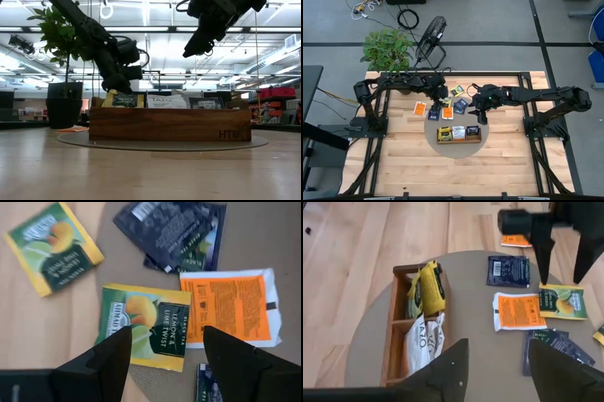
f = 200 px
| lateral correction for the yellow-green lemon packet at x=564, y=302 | right: 123 mm |
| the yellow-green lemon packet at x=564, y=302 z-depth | 321 mm |
